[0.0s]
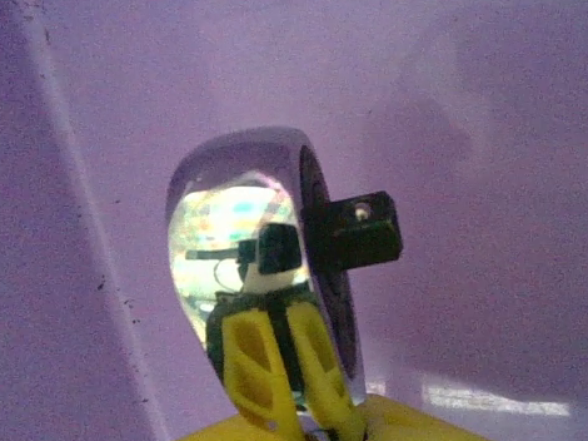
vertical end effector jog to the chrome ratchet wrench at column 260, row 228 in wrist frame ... up by 5 centimetres
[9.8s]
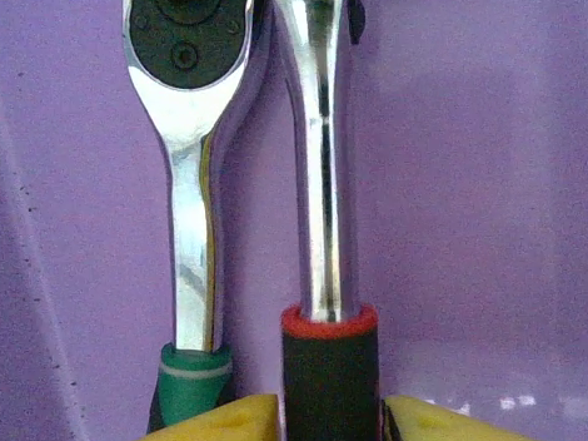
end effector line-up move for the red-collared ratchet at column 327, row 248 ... left by 0 centimetres, then up by 4 centimetres
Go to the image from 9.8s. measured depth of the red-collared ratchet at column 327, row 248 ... 8 centimetres
